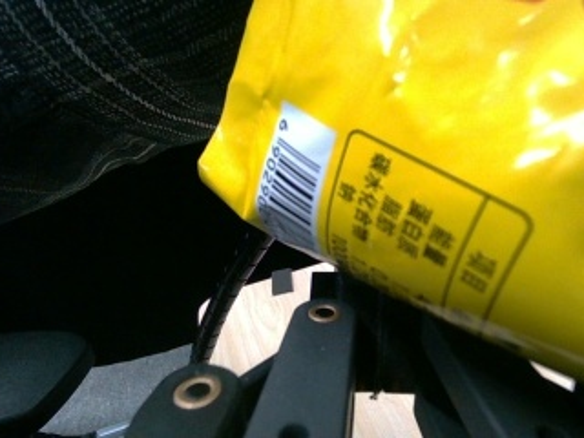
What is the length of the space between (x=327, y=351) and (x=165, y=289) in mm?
1034

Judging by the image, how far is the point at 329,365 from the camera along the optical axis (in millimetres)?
60

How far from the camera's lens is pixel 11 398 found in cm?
26.5

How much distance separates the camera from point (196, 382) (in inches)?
2.34

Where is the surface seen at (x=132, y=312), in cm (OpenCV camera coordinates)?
(-40.6, 24.1, 105.2)

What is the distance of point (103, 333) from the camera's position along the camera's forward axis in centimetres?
106.3

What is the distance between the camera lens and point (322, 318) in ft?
0.236

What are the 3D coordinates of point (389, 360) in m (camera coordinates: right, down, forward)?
(0.020, 0.029, 0.080)

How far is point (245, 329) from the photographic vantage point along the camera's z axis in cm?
35.0

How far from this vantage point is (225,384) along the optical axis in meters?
0.059

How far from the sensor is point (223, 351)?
12.98 inches

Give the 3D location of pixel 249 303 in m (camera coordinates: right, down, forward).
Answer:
(-0.040, 0.081, 0.384)

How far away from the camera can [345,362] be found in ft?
0.200
